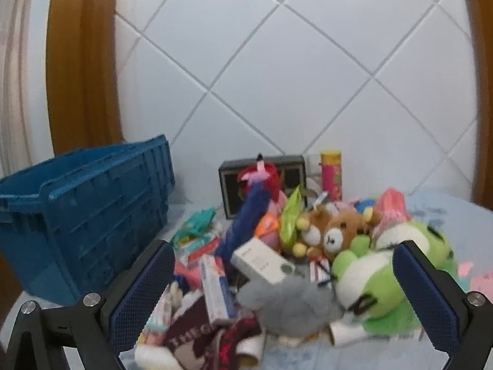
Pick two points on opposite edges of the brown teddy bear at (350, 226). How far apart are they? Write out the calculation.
Actual size ≈ 13.3 cm
Edges: (322, 245), (374, 210)
Apparent size = sqrt((374 - 322)^2 + (245 - 210)^2) = 63 px
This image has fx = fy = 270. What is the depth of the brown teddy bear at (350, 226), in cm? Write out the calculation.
Depth = focal length * actual size / apparent size = 270 * 13.3 / 63 = 57.0 cm
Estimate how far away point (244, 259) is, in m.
0.493
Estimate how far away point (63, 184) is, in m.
0.351
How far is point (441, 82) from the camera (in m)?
0.840
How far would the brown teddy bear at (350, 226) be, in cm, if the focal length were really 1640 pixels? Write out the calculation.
Depth = focal length * actual size / apparent size = 1640 * 13.3 / 63 = 346.2 cm
